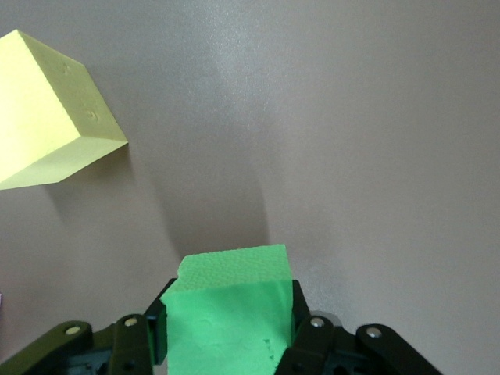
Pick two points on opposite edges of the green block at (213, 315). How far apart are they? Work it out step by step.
Real size ≈ 5.2 cm
Opposite edges: (167, 320), (291, 307)
Size in the image = √((291 - 167)² + (320 - 307)²) = 125 px
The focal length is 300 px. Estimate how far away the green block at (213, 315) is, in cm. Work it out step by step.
Depth = focal length × real size / size in the image = 300 × 5.2 / 125 = 12.5 cm
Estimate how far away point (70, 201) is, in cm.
22.0
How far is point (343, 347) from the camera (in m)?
0.10
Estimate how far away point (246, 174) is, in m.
0.22
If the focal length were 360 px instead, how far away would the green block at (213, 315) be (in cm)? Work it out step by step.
Depth = focal length × real size / size in the image = 360 × 5.2 / 125 = 15.0 cm
